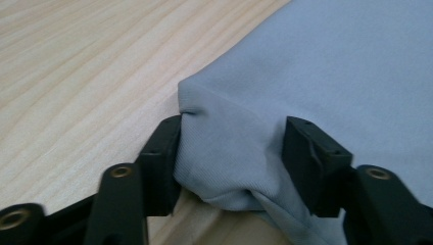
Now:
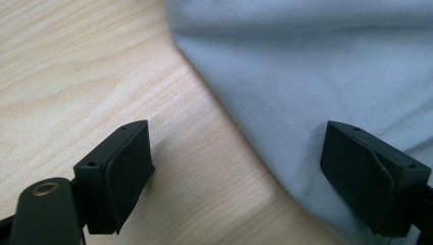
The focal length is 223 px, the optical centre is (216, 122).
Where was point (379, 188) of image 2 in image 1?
on the gripper
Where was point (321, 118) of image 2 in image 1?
moved
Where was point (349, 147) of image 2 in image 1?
on the gripper
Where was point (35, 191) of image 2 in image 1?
on the gripper
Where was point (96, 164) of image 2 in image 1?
on the gripper
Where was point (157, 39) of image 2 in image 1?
out of view
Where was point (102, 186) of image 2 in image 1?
on the gripper
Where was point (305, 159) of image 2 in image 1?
moved
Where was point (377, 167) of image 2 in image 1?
on the gripper
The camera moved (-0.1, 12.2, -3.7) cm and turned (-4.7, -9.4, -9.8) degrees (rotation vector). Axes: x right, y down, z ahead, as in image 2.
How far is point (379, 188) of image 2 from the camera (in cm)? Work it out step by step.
Same point in image 1: it moves with the camera, so can't triangulate
Depth by eye ≈ 6.2 cm
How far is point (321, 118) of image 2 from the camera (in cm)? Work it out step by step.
Same point in image 1: it moved, so can't triangulate
Depth by eye ≈ 9.3 cm
